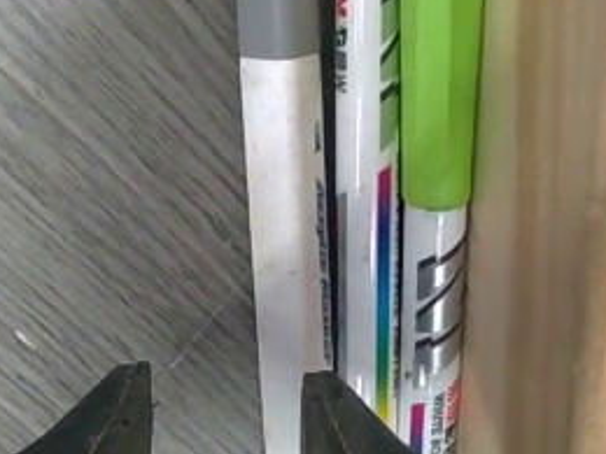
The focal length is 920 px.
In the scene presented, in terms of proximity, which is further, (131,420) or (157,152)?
(157,152)

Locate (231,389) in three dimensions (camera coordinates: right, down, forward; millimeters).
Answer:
(-13, 30, 165)

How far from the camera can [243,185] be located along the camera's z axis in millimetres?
155

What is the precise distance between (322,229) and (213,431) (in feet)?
0.148

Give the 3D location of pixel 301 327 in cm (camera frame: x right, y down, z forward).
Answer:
(0.0, 1.7, 15.2)

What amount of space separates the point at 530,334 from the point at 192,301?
58 millimetres

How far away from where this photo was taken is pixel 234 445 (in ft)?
0.553

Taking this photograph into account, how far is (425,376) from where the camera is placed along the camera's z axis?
15.7cm

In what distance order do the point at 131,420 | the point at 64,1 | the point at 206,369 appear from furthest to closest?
the point at 206,369 > the point at 64,1 > the point at 131,420

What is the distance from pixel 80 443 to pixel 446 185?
7.0 centimetres

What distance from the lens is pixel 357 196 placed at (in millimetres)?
147

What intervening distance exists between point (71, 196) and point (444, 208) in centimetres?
6.0

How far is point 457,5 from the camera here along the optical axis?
133 mm

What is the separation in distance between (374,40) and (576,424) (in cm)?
6.2

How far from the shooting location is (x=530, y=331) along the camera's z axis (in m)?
0.132

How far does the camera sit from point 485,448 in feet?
0.497

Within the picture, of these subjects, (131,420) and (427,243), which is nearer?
(131,420)

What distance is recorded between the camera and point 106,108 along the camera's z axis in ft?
0.481

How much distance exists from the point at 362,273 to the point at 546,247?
0.114 feet

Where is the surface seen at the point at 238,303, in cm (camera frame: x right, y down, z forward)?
(-1.1, 1.4, 16.1)

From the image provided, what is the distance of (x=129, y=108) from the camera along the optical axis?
0.147 meters

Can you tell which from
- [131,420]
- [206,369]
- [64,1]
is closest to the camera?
[131,420]
